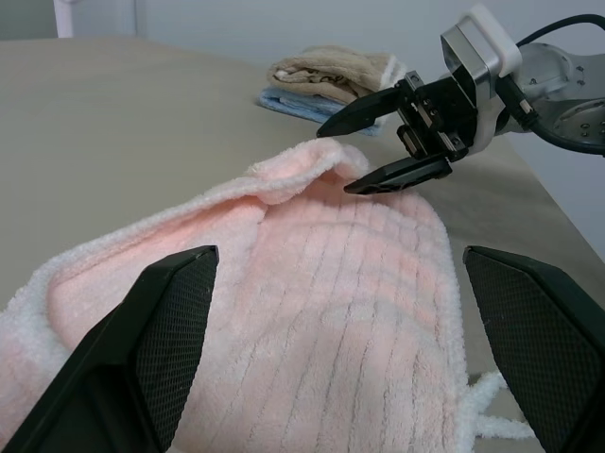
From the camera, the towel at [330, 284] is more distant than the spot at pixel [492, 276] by 10.4 centimeters.
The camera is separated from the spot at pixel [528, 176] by 43.4 centimeters.
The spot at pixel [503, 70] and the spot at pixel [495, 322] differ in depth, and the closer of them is the spot at pixel [495, 322].
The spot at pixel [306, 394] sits 13.8 centimeters from the camera.
